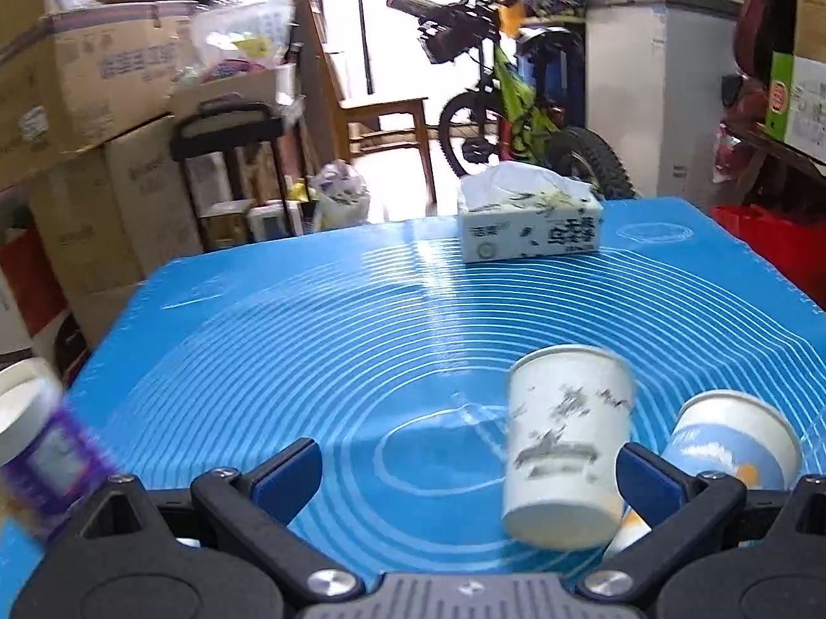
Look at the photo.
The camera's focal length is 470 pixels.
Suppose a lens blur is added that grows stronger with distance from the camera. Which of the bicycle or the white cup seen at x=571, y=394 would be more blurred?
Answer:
the bicycle
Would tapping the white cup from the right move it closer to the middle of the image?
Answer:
yes
